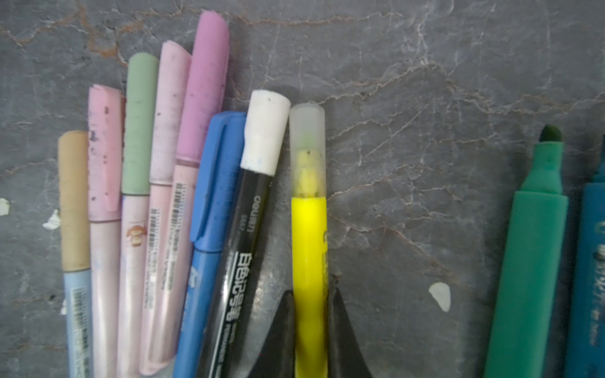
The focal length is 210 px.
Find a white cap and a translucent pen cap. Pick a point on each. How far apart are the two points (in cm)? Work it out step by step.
White cap: pixel (269, 105), depth: about 8.6 cm
Translucent pen cap: pixel (303, 168), depth: about 8.5 cm
Difference across the image: about 2.8 cm
Depth difference = 8.6 - 8.5 = 0.1 cm
Total distance = sqrt(difference across the image^2 + depth difference^2) = sqrt(2.8^2 + 0.1^2) = 2.8 cm
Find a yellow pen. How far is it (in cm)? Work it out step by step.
Location: (307, 268)
Opposite edges: (291, 241), (326, 240)
Apparent size = sqrt((326 - 291)^2 + (241 - 240)^2) = 35 px
Physical size: about 1.4 cm
Distance = focal length * physical size / apparent size = 210 * 1.4 / 35 = 8.4 cm
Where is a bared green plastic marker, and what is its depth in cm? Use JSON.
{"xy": [536, 226], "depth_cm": 8.2}
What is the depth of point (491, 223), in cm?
9.4
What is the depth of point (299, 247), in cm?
8.3
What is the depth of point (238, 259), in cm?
8.7
